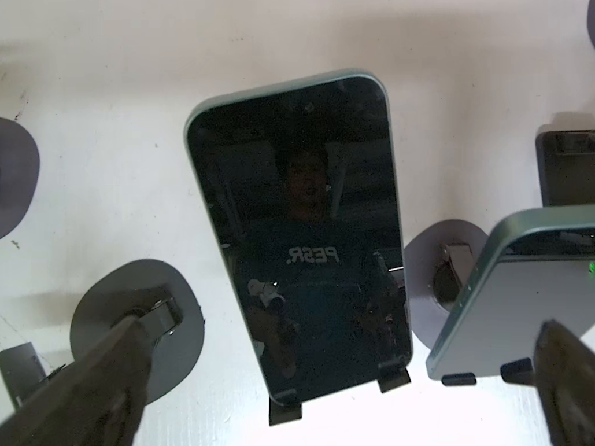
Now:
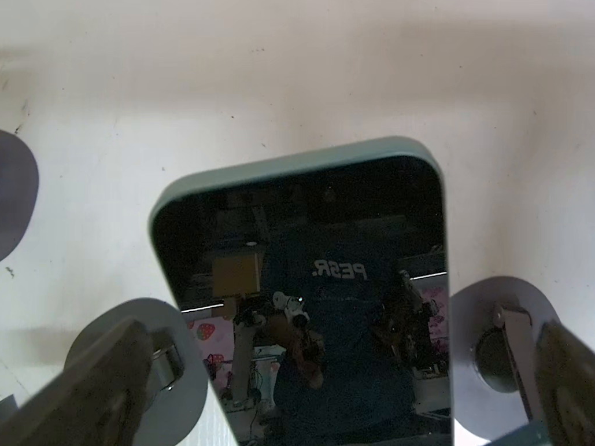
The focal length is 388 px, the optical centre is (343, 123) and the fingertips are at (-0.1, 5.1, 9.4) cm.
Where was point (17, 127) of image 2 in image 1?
[16, 114]
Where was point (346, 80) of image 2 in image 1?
[315, 63]
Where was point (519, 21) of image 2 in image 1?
[458, 10]
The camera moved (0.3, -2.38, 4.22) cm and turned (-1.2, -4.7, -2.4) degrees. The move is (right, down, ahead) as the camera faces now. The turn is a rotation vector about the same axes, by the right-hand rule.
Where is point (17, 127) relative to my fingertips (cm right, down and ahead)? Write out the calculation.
Same point in image 1: (16, 114)
Lens distortion: small
Corrected for the turn = (16, 114) rotated by (1.2, 4.7, 2.4) degrees = (67, 94)
Disparity in x = 67 - 17 = 50 px
Pixels from centre = 67 - 343 = -276 px
Depth = (focal length * move right - pixels from centre * move ahead) / disparity = (388 * 0.3 - (-276) * 4.22) / 50 = (116.4 - (-1164.72)) / 50 = 1281.12 / 50 = 25.6 cm
Right of the camera = (x - centre x) * depth / focal length = (17 - 343) * 25.6 / 388 = -21.5 cm
Down from the camera = (y - centre y) * depth / focal length = (127 - 123) * 25.6 / 388 = 0.3 cm
Offset = (right, down, depth) - fingertips = (-21.5, 0.3, 25.6) - (-0.1, 5.1, 9.4) = (-21.4, -4.8, 16.2) cm
If I closed now, would that point be between the fingertips? no
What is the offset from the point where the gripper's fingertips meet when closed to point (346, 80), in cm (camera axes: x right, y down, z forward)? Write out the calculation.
Same point in image 1: (315, 63)
Lens distortion: small, but non-square pixels can throw off triangulation
Estimated depth ~ 25.7 cm
Right of the camera = (x - centre x) * depth / focal length = (346 - 343) * 25.7 / 388 = 0.2 cm
Down from the camera = (y - centre y) * depth / focal length = (80 - 123) * 25.7 / 388 = -2.8 cm
Offset = (right, down, depth) - fingertips = (0.2, -2.8, 25.7) - (-0.1, 5.1, 9.4) = (0.3, -7.9, 16.3) cm
If I closed now, would that point be between the fingertips? no
